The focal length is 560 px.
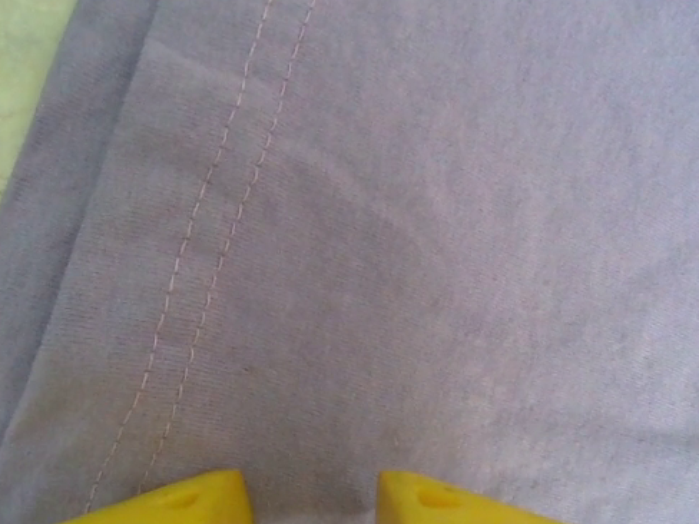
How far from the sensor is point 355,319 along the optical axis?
93mm

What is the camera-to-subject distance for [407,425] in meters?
0.098

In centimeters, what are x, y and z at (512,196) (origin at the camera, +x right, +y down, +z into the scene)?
(2.8, -1.1, 10.2)

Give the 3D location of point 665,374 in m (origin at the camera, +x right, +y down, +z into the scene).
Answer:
(0.063, 0.023, 0.116)

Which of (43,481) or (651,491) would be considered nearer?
(43,481)

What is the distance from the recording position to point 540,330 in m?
0.105

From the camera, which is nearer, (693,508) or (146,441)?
(146,441)

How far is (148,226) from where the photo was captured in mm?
81

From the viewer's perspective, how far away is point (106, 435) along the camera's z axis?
0.262ft

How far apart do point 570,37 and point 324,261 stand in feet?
0.195

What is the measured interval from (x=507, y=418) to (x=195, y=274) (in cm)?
6.2

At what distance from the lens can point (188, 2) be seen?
0.082 metres

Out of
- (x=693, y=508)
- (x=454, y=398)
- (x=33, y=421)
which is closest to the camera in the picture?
(x=33, y=421)

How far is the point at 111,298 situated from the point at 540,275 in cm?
7.4

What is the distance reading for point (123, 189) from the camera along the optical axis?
0.263 feet

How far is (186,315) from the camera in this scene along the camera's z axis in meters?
0.084

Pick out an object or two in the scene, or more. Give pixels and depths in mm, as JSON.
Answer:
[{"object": "lavender cloth", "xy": [454, 231], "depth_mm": 98}]

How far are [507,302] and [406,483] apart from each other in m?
0.038
